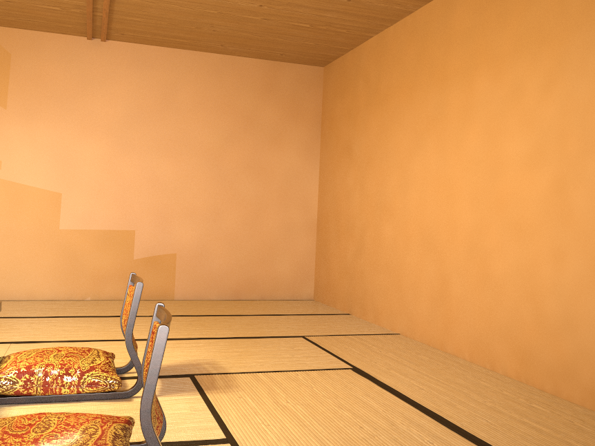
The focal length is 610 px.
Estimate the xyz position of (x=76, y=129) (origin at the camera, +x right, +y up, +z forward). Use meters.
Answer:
(-2.09, 0.88, 5.81)

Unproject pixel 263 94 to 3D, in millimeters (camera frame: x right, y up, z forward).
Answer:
(-358, 1334, 6392)

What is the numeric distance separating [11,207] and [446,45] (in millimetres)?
4055

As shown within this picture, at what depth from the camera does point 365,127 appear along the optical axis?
5.54m

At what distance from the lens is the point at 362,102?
562 cm

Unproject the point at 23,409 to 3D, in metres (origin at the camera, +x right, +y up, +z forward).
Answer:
(-1.17, -0.80, 2.57)

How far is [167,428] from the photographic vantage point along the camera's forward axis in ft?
7.97

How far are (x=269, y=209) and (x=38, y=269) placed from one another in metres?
2.34

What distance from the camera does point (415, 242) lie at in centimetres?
462

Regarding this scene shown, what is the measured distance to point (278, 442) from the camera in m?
2.32

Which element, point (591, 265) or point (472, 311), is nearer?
point (591, 265)

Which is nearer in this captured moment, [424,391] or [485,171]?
[424,391]

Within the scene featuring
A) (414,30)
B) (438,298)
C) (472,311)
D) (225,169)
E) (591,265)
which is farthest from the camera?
(225,169)

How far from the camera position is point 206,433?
2385 millimetres

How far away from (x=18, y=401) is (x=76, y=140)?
143 inches

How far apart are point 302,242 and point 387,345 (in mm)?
2424

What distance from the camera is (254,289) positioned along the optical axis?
21.0ft

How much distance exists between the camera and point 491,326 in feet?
12.2

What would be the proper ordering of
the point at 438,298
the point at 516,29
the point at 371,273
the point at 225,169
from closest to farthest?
the point at 516,29 < the point at 438,298 < the point at 371,273 < the point at 225,169

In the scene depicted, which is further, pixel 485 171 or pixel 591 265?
pixel 485 171

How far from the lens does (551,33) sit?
337cm

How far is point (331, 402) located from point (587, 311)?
1342 millimetres

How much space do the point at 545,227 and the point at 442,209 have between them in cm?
102
